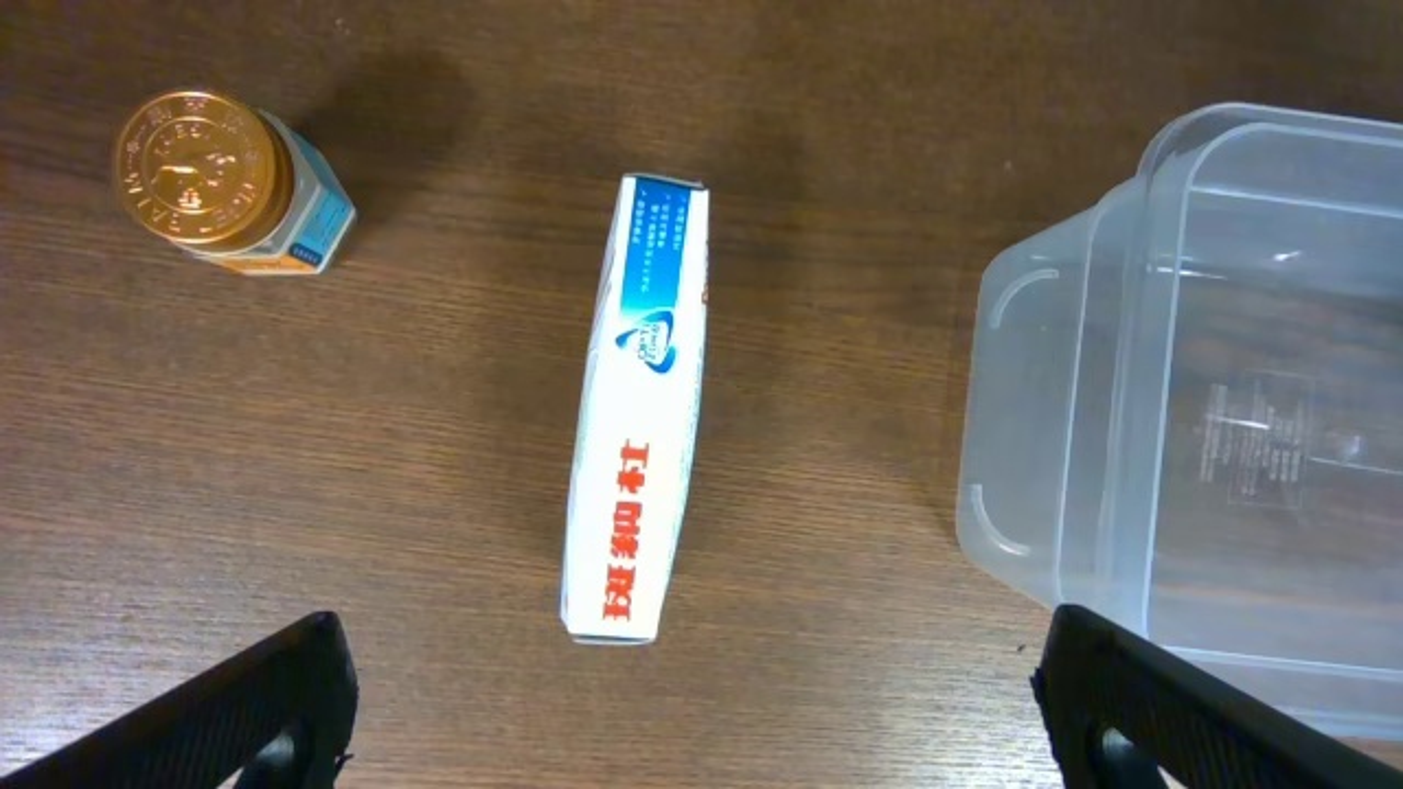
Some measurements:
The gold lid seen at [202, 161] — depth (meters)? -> 0.174
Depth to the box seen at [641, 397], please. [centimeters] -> 18.7
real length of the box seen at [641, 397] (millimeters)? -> 122
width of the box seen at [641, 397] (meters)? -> 0.031
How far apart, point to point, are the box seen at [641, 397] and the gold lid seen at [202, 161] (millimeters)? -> 123
